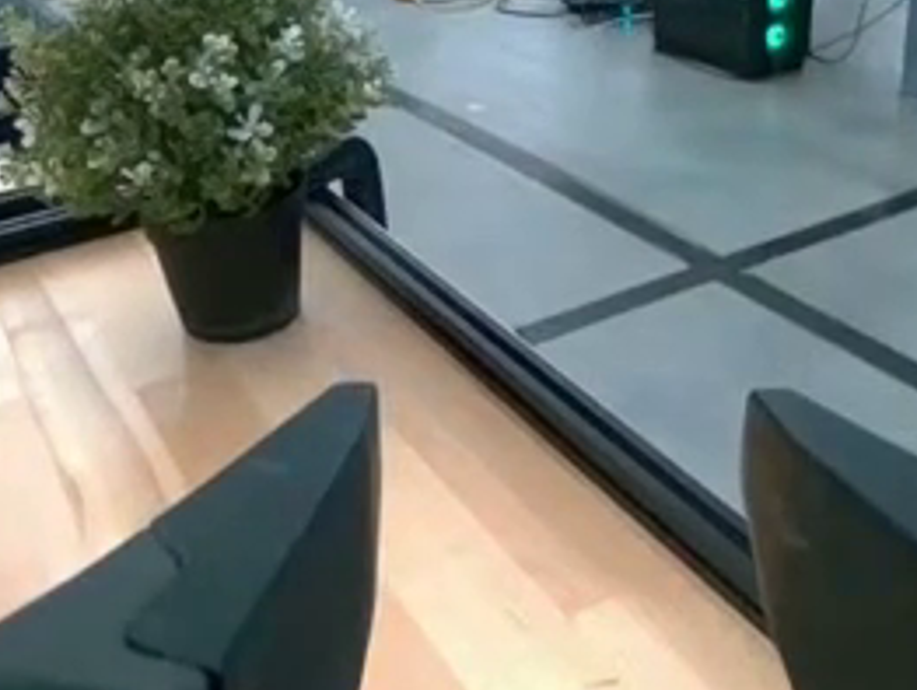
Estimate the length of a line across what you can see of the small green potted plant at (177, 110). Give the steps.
Physical size ~ 15.1 cm
Endpoints: (12, 46), (312, 163)
Size in the image = sqrt((312 - 12)**2 + (163 - 46)**2) = 322 px
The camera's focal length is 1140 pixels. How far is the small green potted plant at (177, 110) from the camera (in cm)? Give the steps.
Distance from the camera = focal length * physical size / size in the image = 1140 * 15.1 / 322 = 53.5 cm
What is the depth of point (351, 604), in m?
0.098
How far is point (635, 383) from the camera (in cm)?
204.4
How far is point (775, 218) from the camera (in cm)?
258.3
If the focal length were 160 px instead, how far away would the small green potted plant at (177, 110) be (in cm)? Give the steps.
Distance from the camera = focal length * physical size / size in the image = 160 * 15.1 / 322 = 7.5 cm
